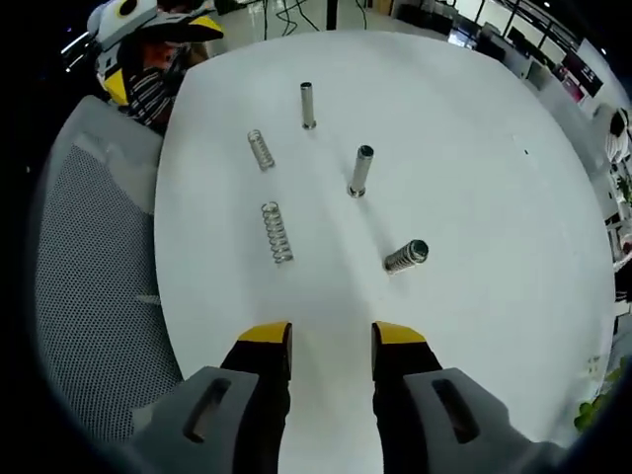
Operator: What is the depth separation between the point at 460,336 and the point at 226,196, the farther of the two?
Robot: 4.6 cm
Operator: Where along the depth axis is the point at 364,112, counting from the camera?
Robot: 22.8 cm
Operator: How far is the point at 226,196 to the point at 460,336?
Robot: 26.3 cm
